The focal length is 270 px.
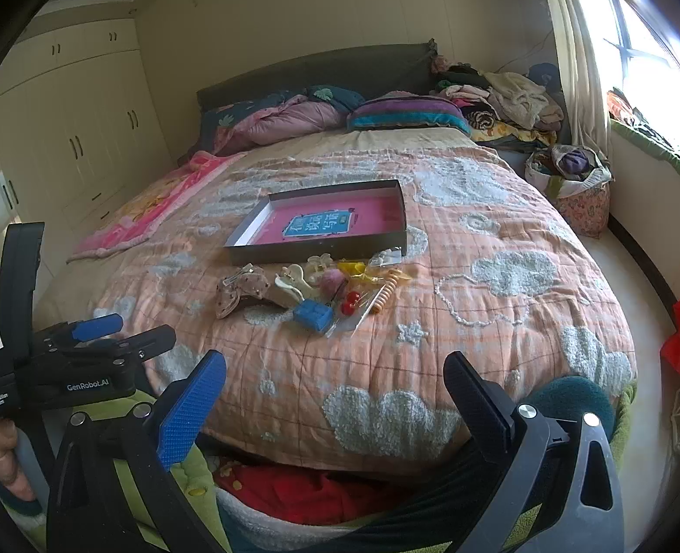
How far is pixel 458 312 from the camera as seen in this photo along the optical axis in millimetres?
299

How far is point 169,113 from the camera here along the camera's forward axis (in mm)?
2100

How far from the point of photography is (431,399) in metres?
0.242

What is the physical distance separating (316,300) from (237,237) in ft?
0.745

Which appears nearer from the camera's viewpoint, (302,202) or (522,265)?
(522,265)

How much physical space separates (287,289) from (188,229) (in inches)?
17.54

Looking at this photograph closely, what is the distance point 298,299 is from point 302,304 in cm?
2.2

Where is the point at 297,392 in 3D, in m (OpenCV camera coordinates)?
(-0.046, 0.128, 0.272)

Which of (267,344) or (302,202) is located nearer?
(267,344)

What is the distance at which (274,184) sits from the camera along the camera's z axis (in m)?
0.745

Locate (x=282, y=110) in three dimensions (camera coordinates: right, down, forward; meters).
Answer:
(-0.333, -0.979, 1.337)

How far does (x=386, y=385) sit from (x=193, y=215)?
2.403ft

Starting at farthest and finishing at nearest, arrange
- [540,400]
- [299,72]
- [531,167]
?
[299,72] > [531,167] > [540,400]

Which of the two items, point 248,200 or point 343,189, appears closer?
point 343,189

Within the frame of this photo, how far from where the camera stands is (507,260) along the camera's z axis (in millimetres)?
348

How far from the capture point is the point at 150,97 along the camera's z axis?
1923mm

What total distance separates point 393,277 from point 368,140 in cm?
92.0

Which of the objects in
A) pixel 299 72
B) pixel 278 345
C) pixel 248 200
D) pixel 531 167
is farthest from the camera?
pixel 299 72

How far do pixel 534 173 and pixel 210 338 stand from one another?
168.2 centimetres

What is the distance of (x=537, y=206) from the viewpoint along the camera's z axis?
44.3 cm

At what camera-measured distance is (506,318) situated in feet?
0.915

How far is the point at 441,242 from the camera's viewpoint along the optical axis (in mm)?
400

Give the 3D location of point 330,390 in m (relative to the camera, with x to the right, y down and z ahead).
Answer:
(-0.010, 0.121, 0.268)
